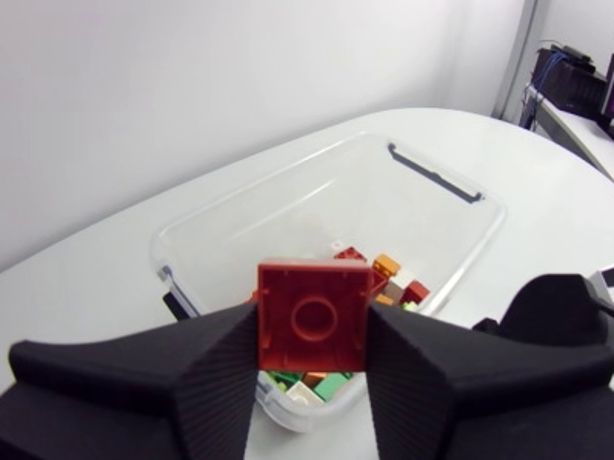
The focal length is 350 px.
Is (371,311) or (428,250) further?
(428,250)

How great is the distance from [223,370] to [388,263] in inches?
15.08

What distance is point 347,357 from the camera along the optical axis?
0.099m

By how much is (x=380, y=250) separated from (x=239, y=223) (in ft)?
0.732

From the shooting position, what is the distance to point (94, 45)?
0.350 metres

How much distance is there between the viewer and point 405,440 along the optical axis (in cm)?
5.9

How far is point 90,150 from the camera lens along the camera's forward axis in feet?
1.428

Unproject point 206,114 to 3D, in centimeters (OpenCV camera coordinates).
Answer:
(-16.8, -19.2, 54.5)

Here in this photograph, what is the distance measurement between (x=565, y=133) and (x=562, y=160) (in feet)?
1.425

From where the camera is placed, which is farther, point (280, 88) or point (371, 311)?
point (280, 88)

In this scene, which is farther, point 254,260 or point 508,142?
point 508,142

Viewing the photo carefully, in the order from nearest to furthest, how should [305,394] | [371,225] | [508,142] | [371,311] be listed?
[371,311], [305,394], [371,225], [508,142]

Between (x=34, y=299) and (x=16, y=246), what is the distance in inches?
4.31

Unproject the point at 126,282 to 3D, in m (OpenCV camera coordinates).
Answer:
(-0.243, 0.073, 0.424)

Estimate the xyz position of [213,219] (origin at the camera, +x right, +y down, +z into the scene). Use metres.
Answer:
(-0.078, -0.009, 0.283)

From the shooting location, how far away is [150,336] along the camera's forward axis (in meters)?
0.062

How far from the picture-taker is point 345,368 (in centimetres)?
9.9

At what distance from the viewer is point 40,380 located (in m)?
0.038

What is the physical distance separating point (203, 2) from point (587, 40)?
7.361 feet

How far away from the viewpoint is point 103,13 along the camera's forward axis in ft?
1.083

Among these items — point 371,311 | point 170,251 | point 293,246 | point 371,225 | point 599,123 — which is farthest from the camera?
point 599,123

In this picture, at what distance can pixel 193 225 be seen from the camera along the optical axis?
0.269m

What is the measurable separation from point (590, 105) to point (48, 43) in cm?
168.7
